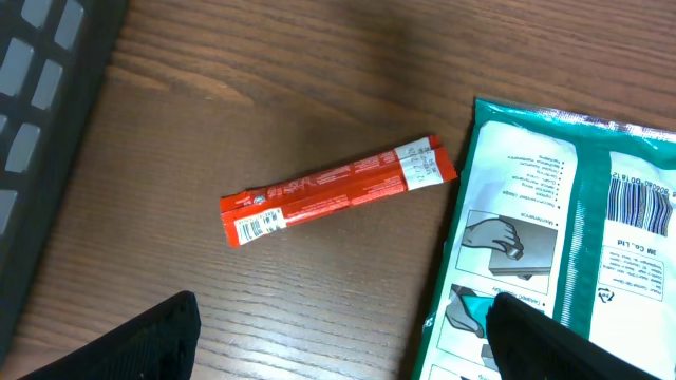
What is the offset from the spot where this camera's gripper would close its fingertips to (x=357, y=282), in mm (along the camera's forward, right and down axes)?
(136, 13, 28)

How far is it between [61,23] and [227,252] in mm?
159

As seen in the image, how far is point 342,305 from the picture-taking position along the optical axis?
0.229 m

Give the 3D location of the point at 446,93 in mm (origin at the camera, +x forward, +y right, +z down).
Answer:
(245, 76, -70)

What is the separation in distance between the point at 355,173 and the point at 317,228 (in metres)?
0.045

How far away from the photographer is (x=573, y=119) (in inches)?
9.02

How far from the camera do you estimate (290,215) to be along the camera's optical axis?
22.8 centimetres

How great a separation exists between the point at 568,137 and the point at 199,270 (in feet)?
0.848

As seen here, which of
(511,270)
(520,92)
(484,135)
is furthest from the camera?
(520,92)

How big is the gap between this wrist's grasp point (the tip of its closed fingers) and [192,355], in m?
0.043

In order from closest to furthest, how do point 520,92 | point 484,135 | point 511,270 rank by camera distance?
point 511,270 < point 484,135 < point 520,92

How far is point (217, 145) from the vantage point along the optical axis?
0.238m

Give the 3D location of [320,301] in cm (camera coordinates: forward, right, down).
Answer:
(22.9, -1.3, 7.4)

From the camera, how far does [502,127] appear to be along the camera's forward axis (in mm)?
225

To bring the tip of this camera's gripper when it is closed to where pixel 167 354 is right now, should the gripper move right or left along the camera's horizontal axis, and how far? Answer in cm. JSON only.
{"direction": "left", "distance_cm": 4.1}

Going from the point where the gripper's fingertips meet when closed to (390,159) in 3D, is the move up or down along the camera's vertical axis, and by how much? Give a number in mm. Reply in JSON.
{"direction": "up", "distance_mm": 54}

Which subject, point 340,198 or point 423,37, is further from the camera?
point 423,37

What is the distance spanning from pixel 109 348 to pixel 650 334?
24.9 cm

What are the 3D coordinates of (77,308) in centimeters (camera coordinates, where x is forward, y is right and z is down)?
(22.5, -17.4, 7.8)

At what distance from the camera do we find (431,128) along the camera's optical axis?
24.3cm

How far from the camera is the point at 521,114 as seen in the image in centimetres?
23.3

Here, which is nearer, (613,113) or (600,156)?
(600,156)

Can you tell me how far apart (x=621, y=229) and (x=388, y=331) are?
0.153m

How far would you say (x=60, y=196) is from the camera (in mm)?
231

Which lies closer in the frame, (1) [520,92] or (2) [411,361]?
(2) [411,361]

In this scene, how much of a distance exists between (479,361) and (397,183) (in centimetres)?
11.4

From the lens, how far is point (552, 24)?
25.3cm
